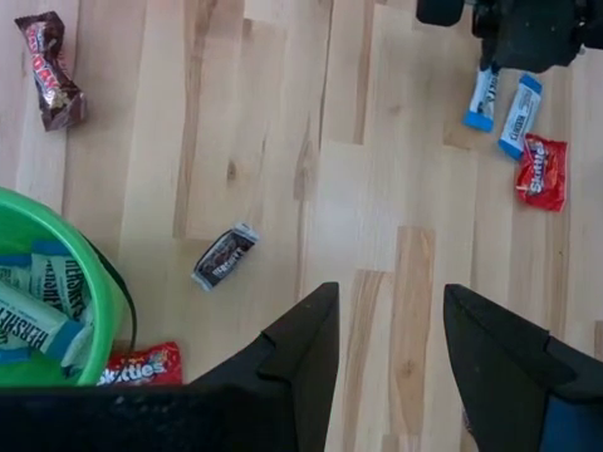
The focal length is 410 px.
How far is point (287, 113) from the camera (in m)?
0.405
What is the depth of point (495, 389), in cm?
7.6
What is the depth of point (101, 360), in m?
0.242
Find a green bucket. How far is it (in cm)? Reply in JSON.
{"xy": [3, 234], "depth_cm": 30.5}
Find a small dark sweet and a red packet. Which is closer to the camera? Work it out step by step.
Small dark sweet: at (60, 98), depth ≈ 34.0 cm
Red packet: at (542, 187), depth ≈ 45.1 cm
Compare the depths: 34.0 < 45.1
Closer: small dark sweet
